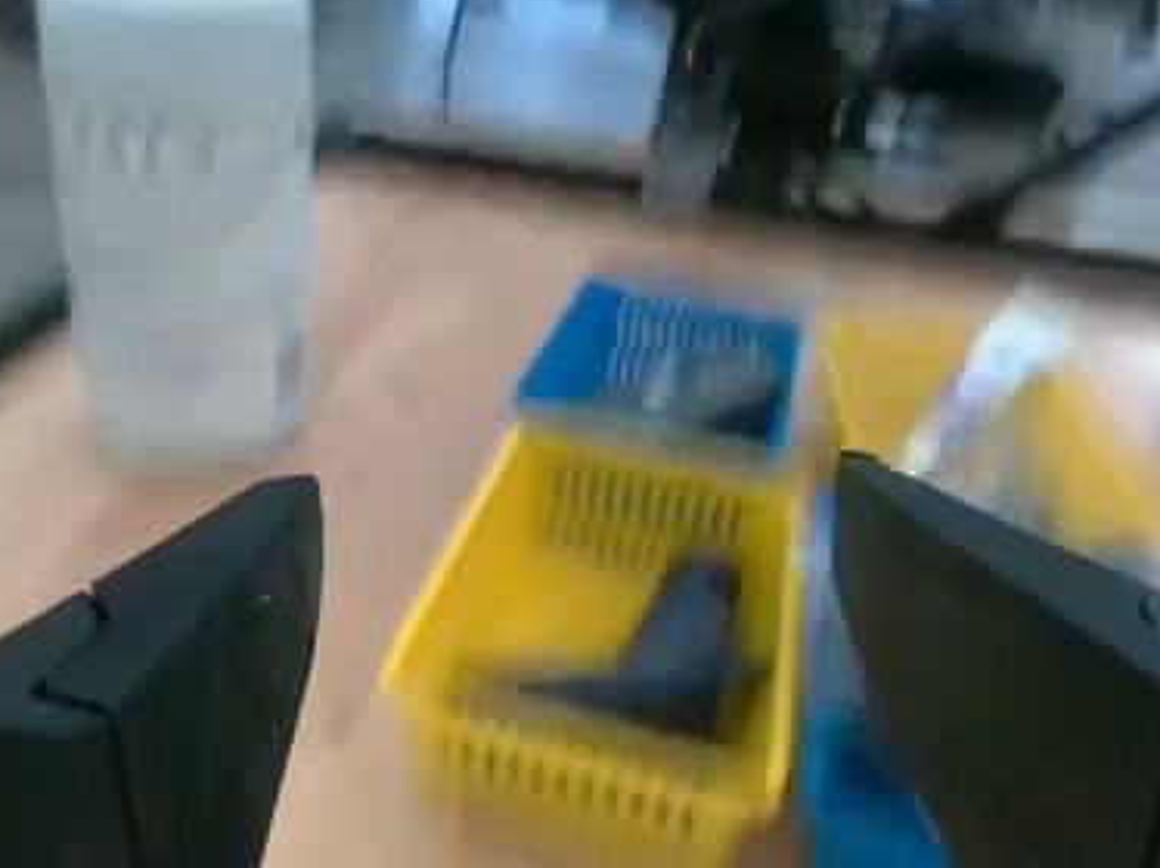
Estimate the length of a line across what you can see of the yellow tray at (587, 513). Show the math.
True size ≈ 11.4 cm
Opposite edges: (411, 612), (794, 690)
Apparent size = √((794 - 411)² + (690 - 612)²) = 391 px
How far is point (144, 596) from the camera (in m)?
0.074
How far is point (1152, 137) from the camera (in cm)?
66.4
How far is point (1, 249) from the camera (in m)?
2.481
